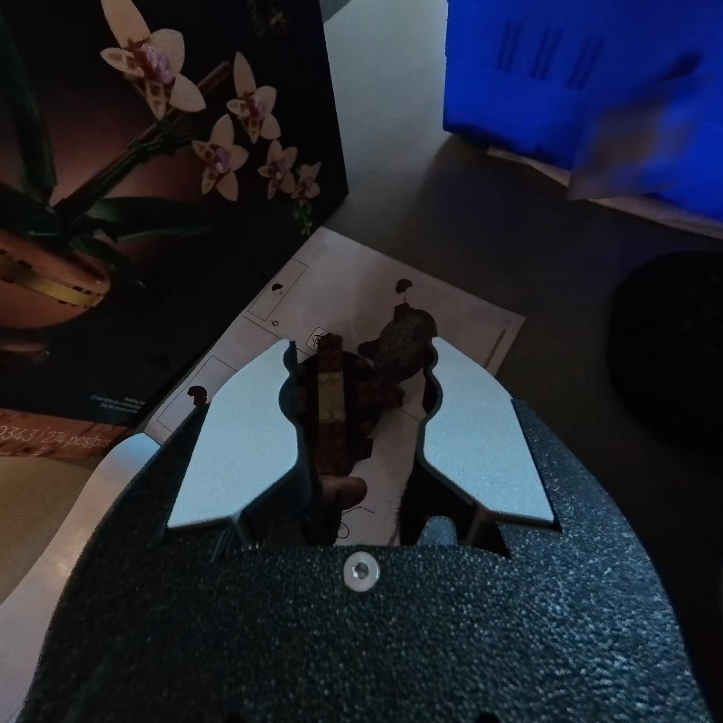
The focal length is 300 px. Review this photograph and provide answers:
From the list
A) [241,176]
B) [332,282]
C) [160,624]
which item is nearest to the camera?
[160,624]

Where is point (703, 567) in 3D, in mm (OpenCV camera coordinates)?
(170, 102, 150)

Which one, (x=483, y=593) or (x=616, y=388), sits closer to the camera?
(x=483, y=593)

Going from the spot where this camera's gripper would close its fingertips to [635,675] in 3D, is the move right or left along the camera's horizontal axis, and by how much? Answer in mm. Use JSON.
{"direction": "right", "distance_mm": 37}

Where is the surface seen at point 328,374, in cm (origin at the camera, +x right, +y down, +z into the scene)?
(-2.1, 0.8, 19.2)

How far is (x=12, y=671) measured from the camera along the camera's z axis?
0.535ft

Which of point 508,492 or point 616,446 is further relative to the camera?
point 616,446

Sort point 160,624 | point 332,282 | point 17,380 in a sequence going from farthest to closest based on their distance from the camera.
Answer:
point 332,282, point 17,380, point 160,624

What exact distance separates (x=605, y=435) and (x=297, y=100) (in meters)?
0.256

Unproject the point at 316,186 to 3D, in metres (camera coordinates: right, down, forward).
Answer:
(-0.032, -0.124, 0.216)

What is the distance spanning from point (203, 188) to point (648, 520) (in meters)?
0.285

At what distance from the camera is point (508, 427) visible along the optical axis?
3.19 inches

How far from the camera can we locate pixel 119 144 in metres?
0.116

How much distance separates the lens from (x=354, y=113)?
288mm

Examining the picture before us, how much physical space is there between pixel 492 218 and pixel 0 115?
255mm

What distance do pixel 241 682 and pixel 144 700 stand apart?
0.038 feet

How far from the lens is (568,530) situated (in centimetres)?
5.9

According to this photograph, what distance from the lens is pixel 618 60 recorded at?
0.542ft

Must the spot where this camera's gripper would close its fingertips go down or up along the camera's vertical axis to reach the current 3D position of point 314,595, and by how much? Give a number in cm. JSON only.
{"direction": "down", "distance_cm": 4.5}

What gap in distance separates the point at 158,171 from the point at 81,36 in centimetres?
4.1

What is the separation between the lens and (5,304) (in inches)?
4.55

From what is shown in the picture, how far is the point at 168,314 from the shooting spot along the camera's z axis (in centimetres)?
17.5

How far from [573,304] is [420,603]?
219mm

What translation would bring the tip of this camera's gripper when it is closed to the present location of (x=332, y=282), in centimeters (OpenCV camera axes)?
(-2.2, -5.0, 8.3)

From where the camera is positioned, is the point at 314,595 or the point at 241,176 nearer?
the point at 314,595

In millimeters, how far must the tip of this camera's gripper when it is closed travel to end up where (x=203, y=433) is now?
81

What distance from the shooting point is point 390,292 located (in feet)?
0.721
